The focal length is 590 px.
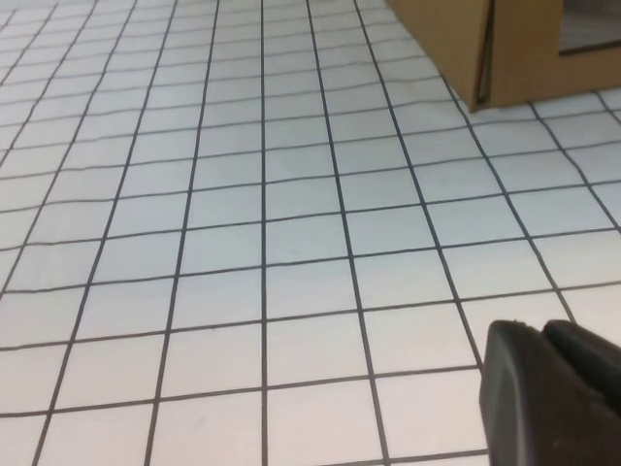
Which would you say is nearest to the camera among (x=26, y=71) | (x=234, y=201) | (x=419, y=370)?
(x=419, y=370)

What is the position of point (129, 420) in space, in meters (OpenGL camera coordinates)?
(-0.076, -0.078, -0.256)

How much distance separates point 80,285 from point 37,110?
0.23 m

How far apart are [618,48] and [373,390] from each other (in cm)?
30.7

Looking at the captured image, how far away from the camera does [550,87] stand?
41.4 centimetres

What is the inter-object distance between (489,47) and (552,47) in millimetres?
44

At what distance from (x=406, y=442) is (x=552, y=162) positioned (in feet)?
0.71

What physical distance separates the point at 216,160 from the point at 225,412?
0.20 meters

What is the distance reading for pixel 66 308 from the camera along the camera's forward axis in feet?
1.02

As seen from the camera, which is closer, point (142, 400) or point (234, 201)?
point (142, 400)

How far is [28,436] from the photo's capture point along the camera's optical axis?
10.00 inches

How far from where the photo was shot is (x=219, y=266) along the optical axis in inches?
12.76

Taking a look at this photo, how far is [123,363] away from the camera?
27.9 centimetres

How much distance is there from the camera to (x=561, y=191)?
0.35m

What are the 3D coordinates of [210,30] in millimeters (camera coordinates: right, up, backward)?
(-93, 207, -582)

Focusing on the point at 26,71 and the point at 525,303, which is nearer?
the point at 525,303

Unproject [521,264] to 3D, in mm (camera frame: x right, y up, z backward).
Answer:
(112, -12, -306)

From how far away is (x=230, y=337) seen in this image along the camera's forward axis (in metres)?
0.28

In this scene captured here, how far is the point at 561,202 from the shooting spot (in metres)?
0.34

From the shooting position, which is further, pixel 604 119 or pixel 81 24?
pixel 81 24

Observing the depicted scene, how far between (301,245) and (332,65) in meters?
0.23

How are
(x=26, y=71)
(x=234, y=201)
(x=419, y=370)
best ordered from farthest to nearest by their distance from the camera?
(x=26, y=71) → (x=234, y=201) → (x=419, y=370)

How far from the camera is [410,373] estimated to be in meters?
0.26
